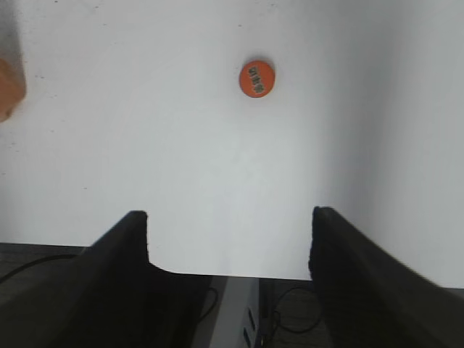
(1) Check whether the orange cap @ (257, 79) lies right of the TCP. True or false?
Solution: True
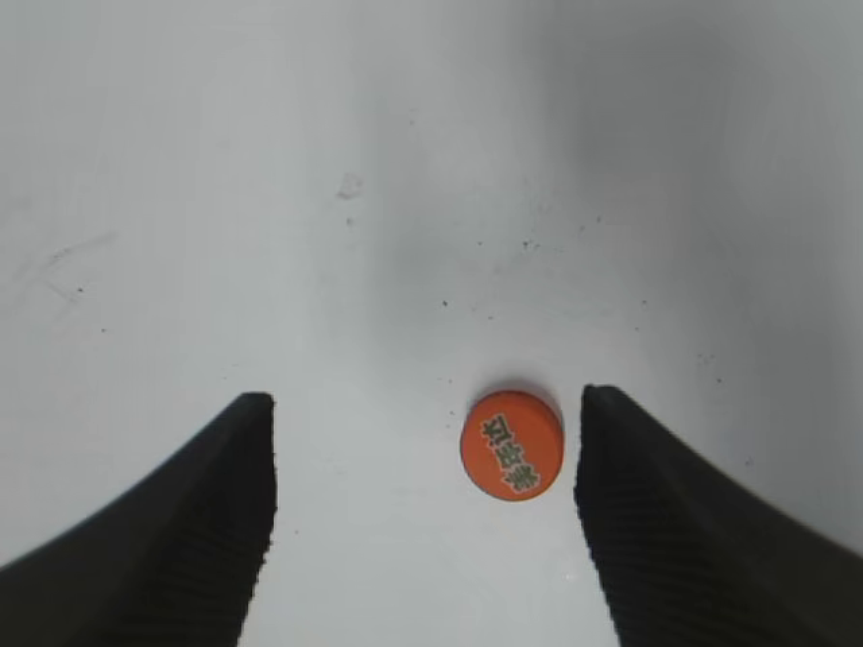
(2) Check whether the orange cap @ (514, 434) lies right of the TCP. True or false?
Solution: True
